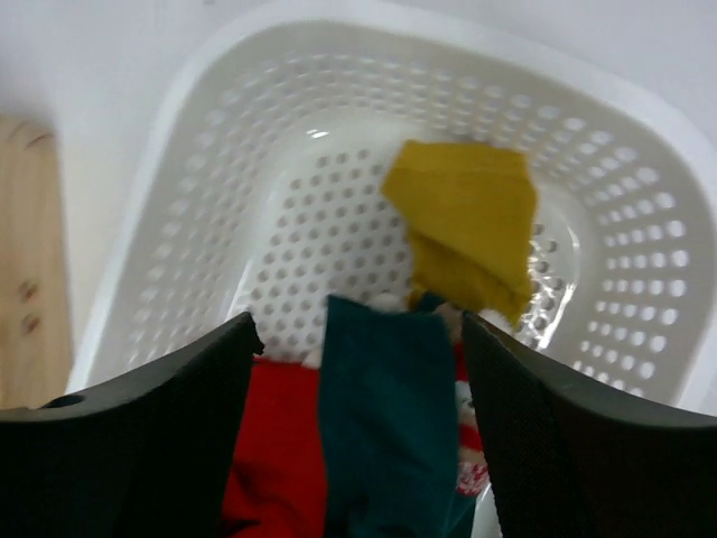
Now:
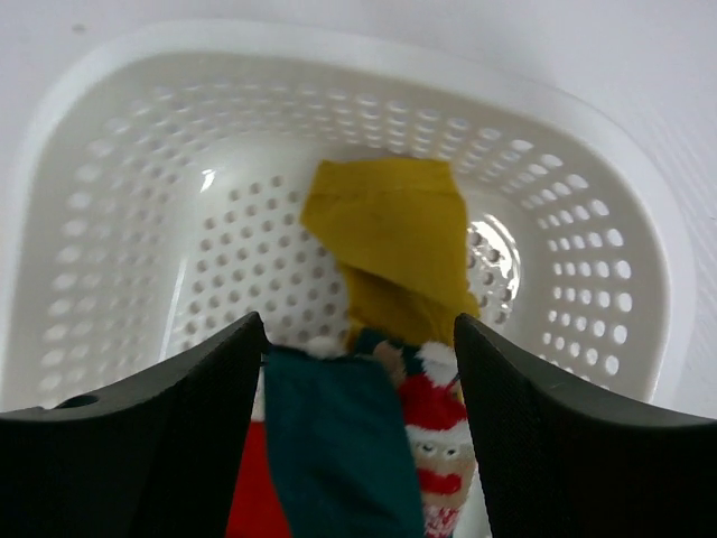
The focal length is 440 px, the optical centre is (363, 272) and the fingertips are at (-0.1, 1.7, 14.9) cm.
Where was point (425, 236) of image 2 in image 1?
[495, 216]
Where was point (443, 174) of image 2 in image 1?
[518, 163]
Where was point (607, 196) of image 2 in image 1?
[675, 188]
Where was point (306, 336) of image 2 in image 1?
[368, 297]
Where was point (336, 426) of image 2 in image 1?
[388, 377]
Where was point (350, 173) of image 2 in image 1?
[431, 153]
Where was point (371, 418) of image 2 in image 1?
[424, 371]
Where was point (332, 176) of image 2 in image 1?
[414, 154]
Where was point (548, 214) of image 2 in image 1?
[610, 210]
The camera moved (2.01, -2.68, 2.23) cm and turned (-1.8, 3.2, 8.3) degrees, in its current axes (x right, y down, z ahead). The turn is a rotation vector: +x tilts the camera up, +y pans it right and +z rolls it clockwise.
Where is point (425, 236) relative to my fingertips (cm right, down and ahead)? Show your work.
Same point in image 1: (495, 216)
Lens distortion: small
Corrected for the turn = (495, 216) rotated by (1.8, -3.2, -8.3) degrees = (459, 186)
Disparity in y = 186 - 236 = -50 px
Pixels from centre = 186 - 272 = -86 px
Depth = (focal length * move down - pixels from centre * move ahead) / disparity = (440 * (-2.68) - (-86) * 2.23) / (-50) = (-1179.2 - (-191.78)) / (-50) = -987.42 / (-50) = 19.7 cm
Right of the camera = (x - centre x) * depth / focal length = (425 - 363) * 19.7 / 440 = 2.8 cm
Down from the camera = (y - centre y) * depth / focal length = (236 - 272) * 19.7 / 440 = -1.6 cm
Offset = (right, down, depth) - fingertips = (2.8, -1.6, 19.7) - (-0.1, 1.7, 14.9) = (2.9, -3.3, 4.8) cm
Between the fingers? no
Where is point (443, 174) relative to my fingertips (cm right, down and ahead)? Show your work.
Same point in image 1: (518, 163)
Lens distortion: small
Corrected for the turn = (518, 163) rotated by (1.8, -3.2, -8.3) degrees = (474, 131)
Disparity in y = 131 - 174 = -43 px
Pixels from centre = 131 - 272 = -141 px
Depth = (focal length * move down - pixels from centre * move ahead) / disparity = (440 * (-2.68) - (-141) * 2.23) / (-43) = (-1179.2 - (-314.43)) / (-43) = -864.77 / (-43) = 20.1 cm
Right of the camera = (x - centre x) * depth / focal length = (443 - 363) * 20.1 / 440 = 3.7 cm
Down from the camera = (y - centre y) * depth / focal length = (174 - 272) * 20.1 / 440 = -4.5 cm
Offset = (right, down, depth) - fingertips = (3.7, -4.5, 20.1) - (-0.1, 1.7, 14.9) = (3.8, -6.2, 5.2) cm
Between the fingers? no
